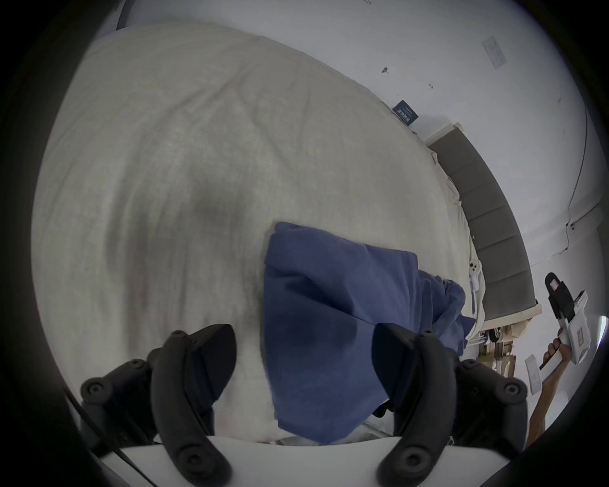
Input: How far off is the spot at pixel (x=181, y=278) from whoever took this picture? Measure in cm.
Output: 9.5 cm.
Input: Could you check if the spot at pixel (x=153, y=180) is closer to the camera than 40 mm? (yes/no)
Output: No.
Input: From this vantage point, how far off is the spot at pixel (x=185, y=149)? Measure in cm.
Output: 11.8 cm.
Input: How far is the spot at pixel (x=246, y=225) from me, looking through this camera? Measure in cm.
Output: 13.2 cm.
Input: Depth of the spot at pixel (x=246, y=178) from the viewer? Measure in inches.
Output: 5.7 in.
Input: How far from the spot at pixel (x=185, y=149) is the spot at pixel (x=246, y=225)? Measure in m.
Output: 0.091 m.
